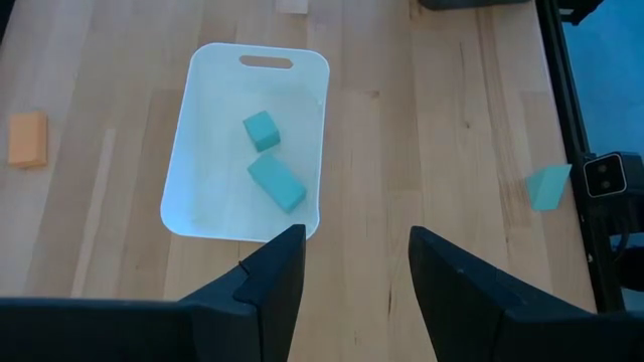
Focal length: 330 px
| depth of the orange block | 37.1 cm. |
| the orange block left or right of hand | Left. |
